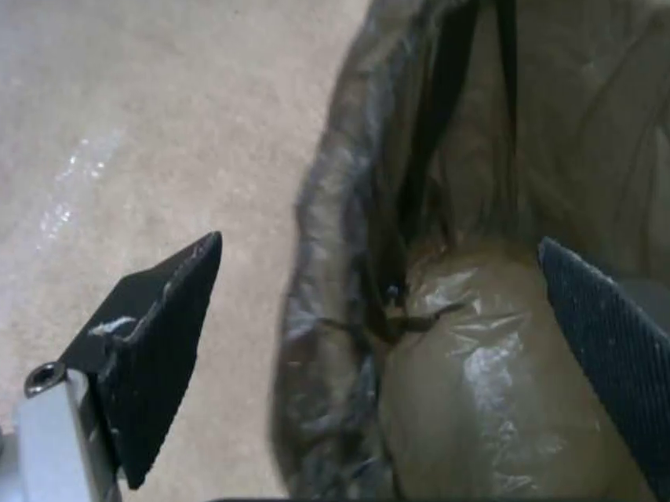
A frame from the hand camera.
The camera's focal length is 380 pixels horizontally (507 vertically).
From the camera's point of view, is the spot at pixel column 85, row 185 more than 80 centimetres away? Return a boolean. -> false
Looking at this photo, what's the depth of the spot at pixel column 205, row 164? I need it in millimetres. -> 432 millimetres
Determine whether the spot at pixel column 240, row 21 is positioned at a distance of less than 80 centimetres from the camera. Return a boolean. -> true
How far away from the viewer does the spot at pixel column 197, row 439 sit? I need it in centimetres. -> 32.2 centimetres
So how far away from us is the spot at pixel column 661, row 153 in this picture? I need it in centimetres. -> 21.7 centimetres
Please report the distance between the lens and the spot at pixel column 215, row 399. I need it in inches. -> 13.2 inches
